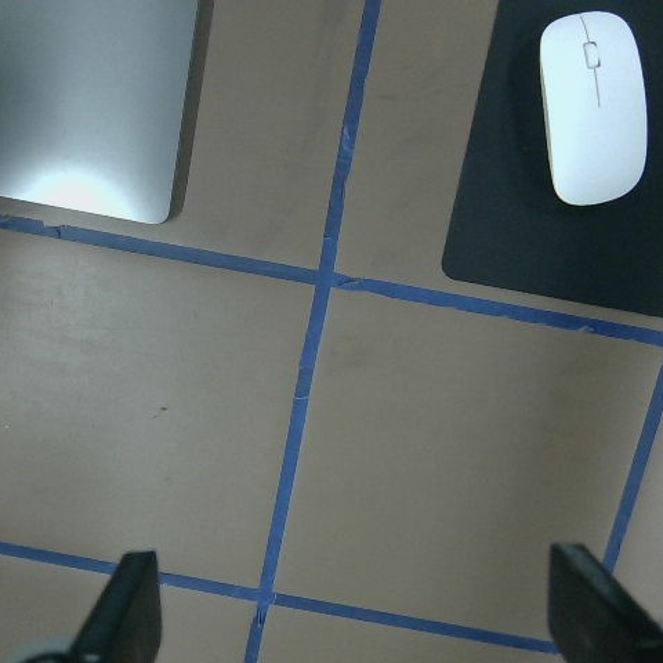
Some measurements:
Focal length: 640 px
Q1. How far do the arm's fingertips sit from the mouse at (590,58)?
A1. about 13.5 in

